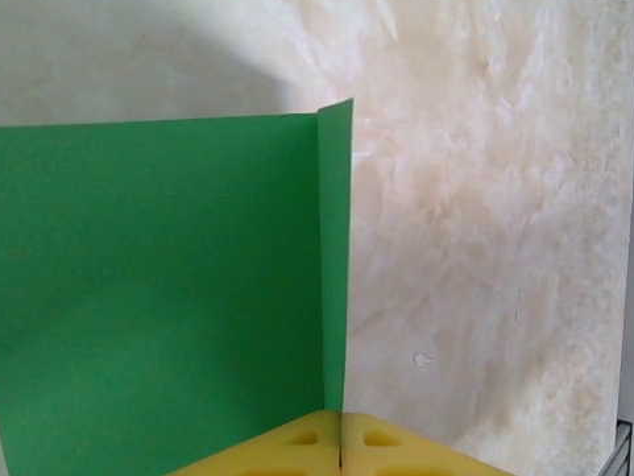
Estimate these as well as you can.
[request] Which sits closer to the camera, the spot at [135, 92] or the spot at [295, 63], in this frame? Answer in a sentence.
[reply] The spot at [135, 92] is nearer the lens.
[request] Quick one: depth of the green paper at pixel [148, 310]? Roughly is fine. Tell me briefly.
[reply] 13 cm or so.
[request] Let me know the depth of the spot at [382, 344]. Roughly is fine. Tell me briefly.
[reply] 22 cm.
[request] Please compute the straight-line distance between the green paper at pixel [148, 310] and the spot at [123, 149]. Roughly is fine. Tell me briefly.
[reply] Best guess: 4 cm.
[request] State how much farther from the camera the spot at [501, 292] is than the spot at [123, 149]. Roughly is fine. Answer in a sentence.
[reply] I'd say 18 cm.
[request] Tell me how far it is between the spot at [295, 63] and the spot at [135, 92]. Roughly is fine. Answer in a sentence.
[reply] It comes to 6 cm.
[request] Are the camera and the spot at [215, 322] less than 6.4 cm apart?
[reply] Nope.
